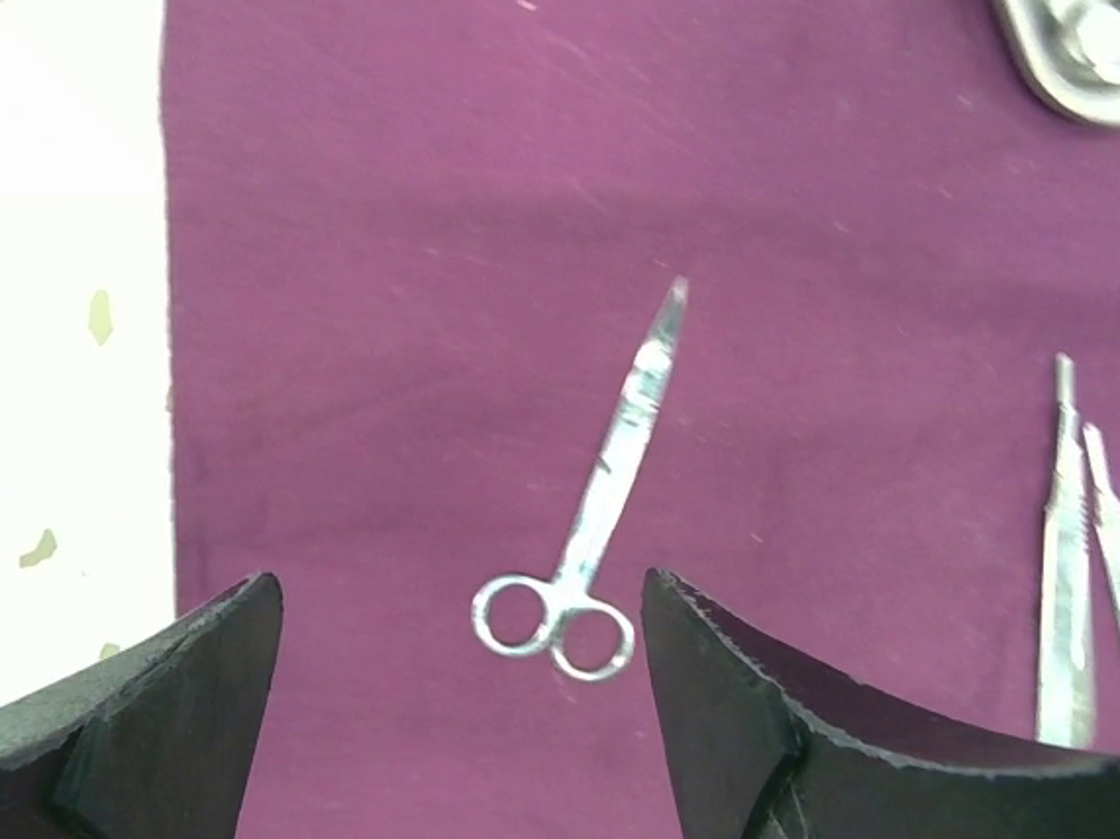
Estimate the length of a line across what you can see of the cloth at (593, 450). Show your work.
Actual span ≈ 29.0 cm
Edge pixels: (177, 450), (1048, 450)
Span in the image = 1048 - 177 = 871 px
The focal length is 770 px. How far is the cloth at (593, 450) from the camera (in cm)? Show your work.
Depth = focal length · actual span / span in the image = 770 · 29.0 / 871 = 25.6 cm
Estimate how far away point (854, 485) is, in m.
0.25
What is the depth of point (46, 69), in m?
0.24
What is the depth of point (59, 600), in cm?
25.9
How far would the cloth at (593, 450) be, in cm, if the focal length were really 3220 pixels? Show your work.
Depth = focal length · actual span / span in the image = 3220 · 29.0 / 871 = 107.2 cm
